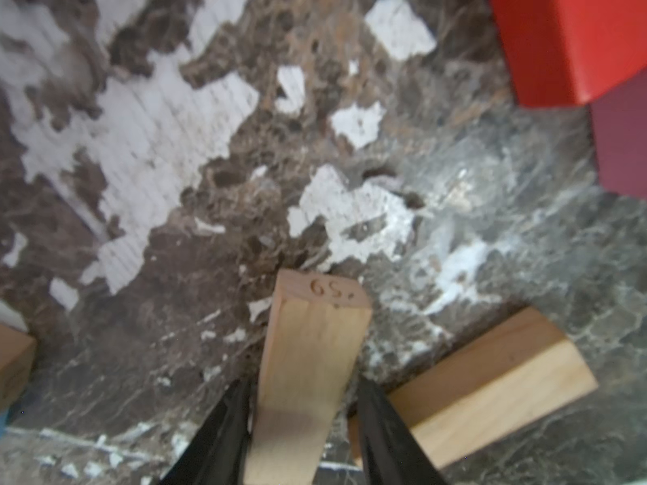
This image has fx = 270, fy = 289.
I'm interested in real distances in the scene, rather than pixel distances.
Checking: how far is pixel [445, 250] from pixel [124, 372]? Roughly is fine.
About 11 cm
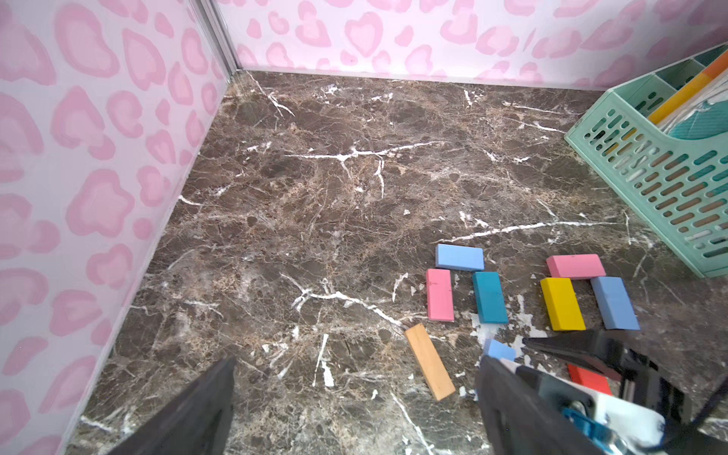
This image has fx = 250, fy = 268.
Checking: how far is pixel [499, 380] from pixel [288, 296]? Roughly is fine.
About 30 cm
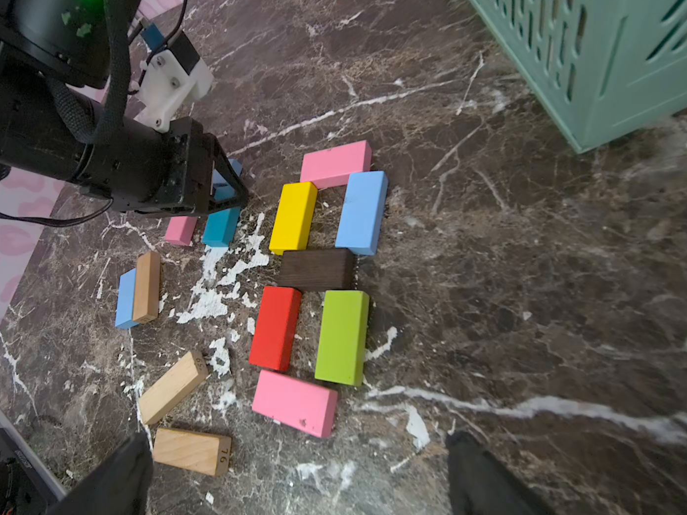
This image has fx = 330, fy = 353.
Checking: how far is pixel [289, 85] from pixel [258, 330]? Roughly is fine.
About 26 cm
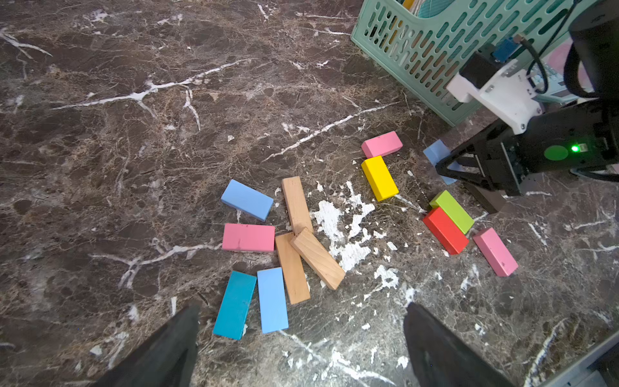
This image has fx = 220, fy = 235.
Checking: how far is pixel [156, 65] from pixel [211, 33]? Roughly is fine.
About 11 cm
